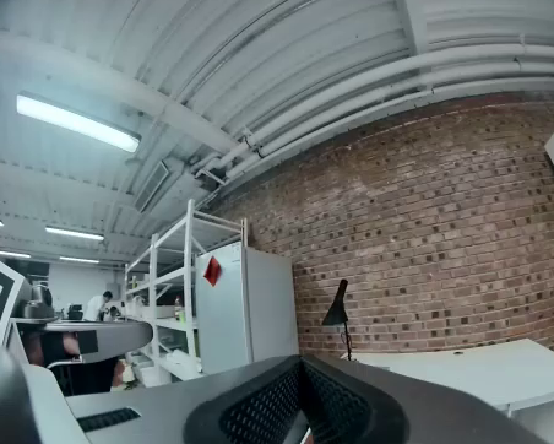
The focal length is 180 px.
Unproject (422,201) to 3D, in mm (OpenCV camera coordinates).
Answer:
(928, -173, 1005)

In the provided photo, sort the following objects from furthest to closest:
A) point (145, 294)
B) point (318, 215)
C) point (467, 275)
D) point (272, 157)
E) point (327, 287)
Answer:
point (145, 294)
point (272, 157)
point (318, 215)
point (327, 287)
point (467, 275)

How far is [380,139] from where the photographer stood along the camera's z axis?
131.7cm

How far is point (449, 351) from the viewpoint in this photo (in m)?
0.609

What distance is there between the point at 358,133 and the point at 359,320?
4.894ft

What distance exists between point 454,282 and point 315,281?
94.3 centimetres

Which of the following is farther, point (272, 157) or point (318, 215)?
point (272, 157)

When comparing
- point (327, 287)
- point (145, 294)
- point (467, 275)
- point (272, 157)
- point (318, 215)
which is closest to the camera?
point (467, 275)

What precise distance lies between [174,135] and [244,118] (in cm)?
77.3

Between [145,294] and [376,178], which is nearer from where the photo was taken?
[376,178]

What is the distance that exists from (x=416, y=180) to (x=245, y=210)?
1618mm

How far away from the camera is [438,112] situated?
3.518 ft

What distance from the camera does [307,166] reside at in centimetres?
169.2

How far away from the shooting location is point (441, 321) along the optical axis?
0.714 meters

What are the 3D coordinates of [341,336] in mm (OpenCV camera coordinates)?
(435, 784, 1063)

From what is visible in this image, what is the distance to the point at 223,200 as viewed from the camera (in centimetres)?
239.6

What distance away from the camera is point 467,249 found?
748 millimetres

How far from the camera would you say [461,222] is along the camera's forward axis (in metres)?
0.813

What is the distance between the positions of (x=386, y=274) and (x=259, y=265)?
820 mm

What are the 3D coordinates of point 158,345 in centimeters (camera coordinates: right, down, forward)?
(-133.7, 124.2, 158.2)

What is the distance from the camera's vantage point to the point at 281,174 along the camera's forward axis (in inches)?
73.49

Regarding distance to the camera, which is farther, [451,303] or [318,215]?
[318,215]

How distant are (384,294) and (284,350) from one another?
0.763 metres
